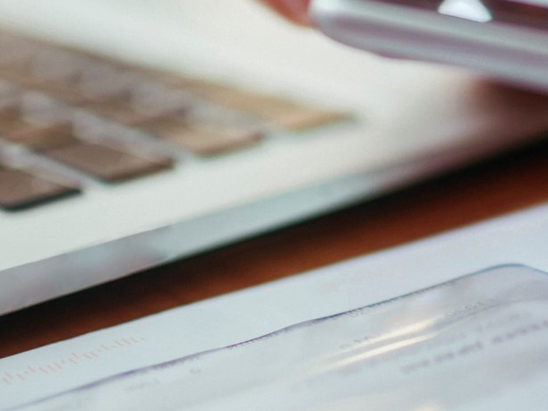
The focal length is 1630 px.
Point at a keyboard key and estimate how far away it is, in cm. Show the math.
Location: (108, 161)
Edges: (44, 154), (169, 168)
Size in the image = sqrt((169 - 44)**2 + (168 - 154)**2) = 126 px
Actual size ~ 1.7 cm
Depth = focal length * actual size / size in the image = 1630 * 1.7 / 126 = 22.0 cm
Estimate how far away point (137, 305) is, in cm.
20.0
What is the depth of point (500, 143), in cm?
23.5
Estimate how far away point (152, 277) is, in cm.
20.8
